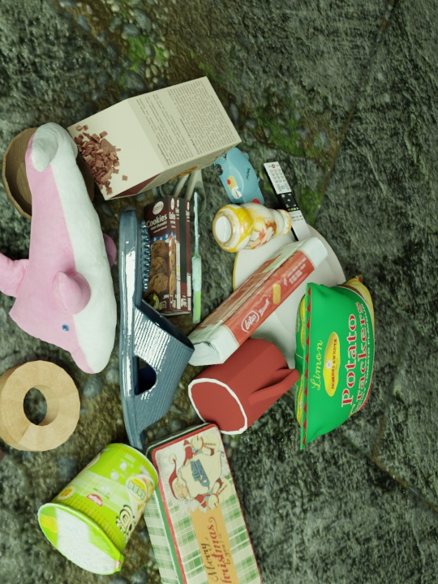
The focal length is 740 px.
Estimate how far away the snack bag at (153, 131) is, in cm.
90.5
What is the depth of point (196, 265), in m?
0.89
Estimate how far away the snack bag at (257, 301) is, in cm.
93.6
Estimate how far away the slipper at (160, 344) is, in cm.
81.3
